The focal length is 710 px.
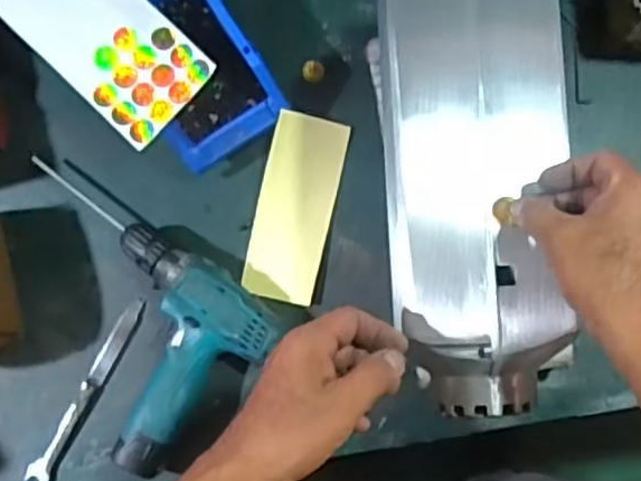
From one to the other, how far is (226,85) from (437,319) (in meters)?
0.362

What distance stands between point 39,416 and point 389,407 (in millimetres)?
349

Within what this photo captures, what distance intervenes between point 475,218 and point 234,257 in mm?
308

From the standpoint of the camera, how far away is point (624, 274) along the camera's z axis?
403 mm

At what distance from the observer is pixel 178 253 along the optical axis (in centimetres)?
69.3

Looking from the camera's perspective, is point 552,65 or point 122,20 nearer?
point 552,65

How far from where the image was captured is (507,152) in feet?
1.687

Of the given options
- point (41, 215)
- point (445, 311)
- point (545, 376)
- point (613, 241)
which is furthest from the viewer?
point (41, 215)

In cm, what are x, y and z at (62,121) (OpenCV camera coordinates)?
(-26.4, -12.2, 76.8)

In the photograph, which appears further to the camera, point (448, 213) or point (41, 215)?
point (41, 215)

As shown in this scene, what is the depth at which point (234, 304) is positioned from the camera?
2.213 ft

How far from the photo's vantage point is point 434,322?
503 mm

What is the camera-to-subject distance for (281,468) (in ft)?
1.317

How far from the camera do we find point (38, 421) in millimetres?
728

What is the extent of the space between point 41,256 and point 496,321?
487 millimetres

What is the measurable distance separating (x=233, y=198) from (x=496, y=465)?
2.541ft

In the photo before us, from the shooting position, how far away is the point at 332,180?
0.721 m

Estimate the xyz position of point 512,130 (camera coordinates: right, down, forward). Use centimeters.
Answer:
(14.3, -8.2, 51.6)

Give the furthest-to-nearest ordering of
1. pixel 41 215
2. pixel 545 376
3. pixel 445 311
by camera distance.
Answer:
pixel 41 215 → pixel 545 376 → pixel 445 311

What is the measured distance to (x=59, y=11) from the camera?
692 mm

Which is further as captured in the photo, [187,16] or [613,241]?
[187,16]

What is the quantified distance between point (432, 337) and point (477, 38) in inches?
8.80

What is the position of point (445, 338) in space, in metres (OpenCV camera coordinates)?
(0.091, 0.071, 0.503)
